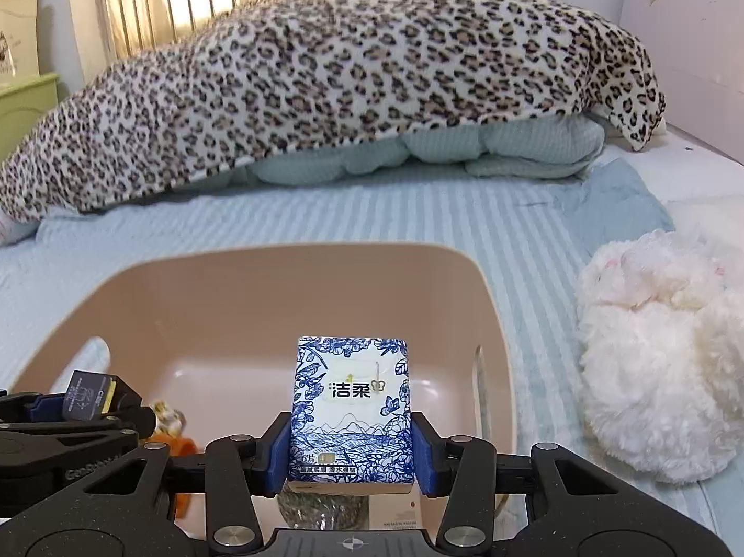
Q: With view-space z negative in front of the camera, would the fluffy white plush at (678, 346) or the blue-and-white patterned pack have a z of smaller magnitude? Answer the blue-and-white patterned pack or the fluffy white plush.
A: The blue-and-white patterned pack.
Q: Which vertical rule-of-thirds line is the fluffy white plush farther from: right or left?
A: Left.
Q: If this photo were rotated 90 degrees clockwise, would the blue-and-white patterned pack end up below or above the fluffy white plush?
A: Above.
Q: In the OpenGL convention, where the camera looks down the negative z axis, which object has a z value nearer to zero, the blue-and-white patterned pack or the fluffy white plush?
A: The blue-and-white patterned pack.
